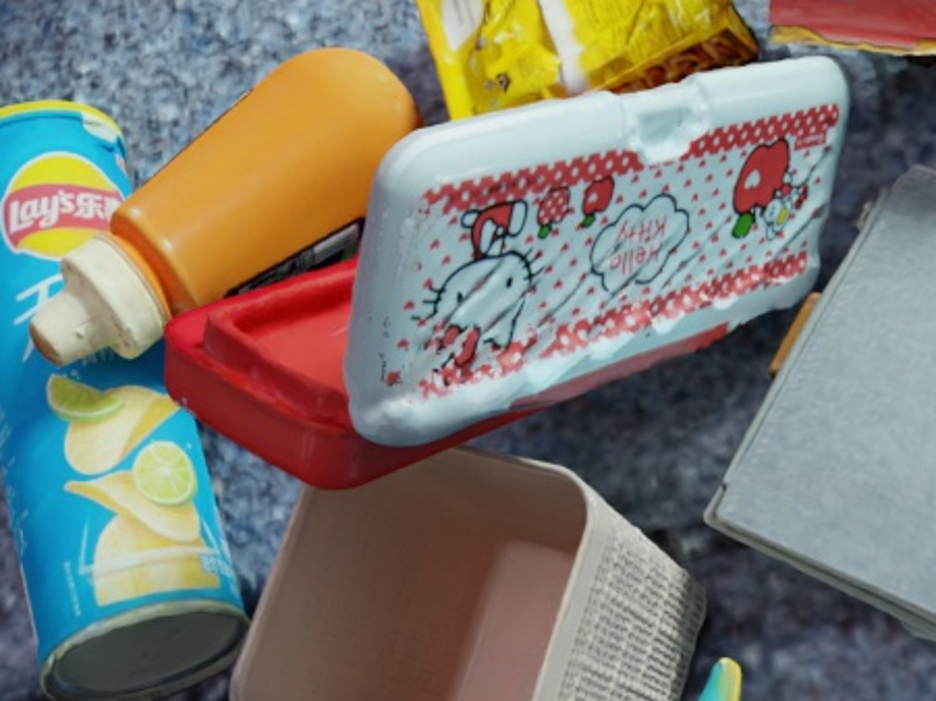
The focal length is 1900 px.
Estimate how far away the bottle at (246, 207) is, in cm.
64.5
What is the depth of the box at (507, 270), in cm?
53.4
